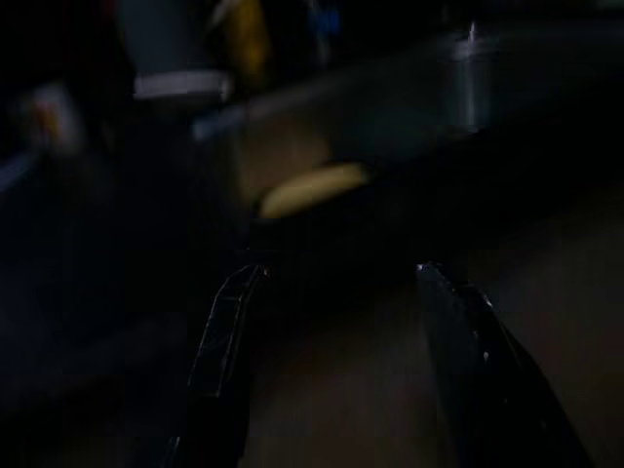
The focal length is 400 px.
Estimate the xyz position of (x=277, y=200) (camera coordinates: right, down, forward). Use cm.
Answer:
(-5.8, -4.7, 61.1)

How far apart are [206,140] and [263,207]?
128mm

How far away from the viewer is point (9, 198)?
45.6cm

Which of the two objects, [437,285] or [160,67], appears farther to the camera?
[160,67]

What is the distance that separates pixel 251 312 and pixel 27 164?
1.781ft

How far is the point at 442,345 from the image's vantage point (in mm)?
92

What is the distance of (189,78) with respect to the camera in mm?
531

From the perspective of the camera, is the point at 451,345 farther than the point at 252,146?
No

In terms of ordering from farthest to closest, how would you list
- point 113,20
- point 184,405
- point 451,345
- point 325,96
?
point 325,96 → point 113,20 → point 451,345 → point 184,405

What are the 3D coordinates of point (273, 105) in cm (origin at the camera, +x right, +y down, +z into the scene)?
(-6.2, -18.7, 59.2)

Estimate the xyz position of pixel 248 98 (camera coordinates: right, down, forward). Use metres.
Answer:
(-0.100, -0.198, 0.592)

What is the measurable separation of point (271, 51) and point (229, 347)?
0.63 meters

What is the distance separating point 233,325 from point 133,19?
0.54 metres

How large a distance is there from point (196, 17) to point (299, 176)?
265 mm

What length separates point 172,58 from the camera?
0.52 metres

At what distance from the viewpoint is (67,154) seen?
0.54 metres

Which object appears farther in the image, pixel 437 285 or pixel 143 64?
pixel 143 64

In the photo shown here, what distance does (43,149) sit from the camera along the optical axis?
1.735 ft

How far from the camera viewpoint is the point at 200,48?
0.54 metres

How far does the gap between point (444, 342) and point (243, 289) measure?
48 mm

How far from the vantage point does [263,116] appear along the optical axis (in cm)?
58.5

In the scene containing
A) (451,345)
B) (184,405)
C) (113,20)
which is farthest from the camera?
(113,20)

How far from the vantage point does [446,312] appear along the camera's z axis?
0.298 feet
